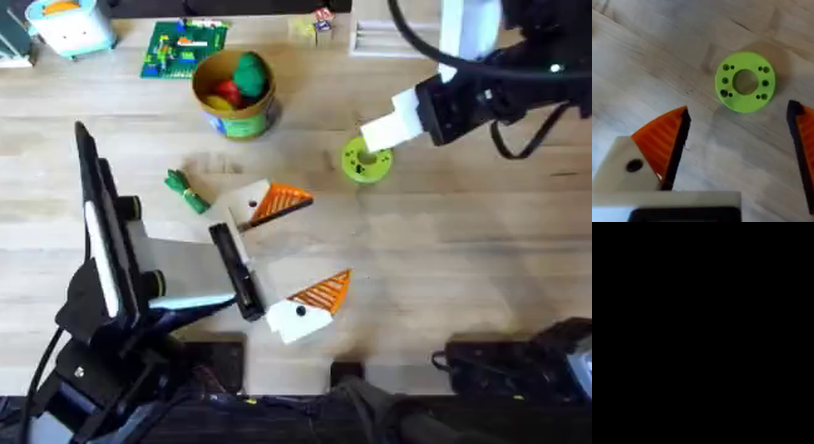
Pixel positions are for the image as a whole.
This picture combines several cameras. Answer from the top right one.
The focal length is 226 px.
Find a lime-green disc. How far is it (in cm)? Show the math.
Pixel: (745, 81)
Edge pixels: (715, 82), (775, 82)
Size in pixels = 775 − 715 = 60 px
Physical size ≈ 8.5 cm
Distance from the camera = focal length × physical size ÷ size in pixels = 226 × 8.5 ÷ 60 = 32.0 cm
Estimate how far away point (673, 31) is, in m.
0.352
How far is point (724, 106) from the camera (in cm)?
34.7
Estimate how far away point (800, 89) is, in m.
0.331
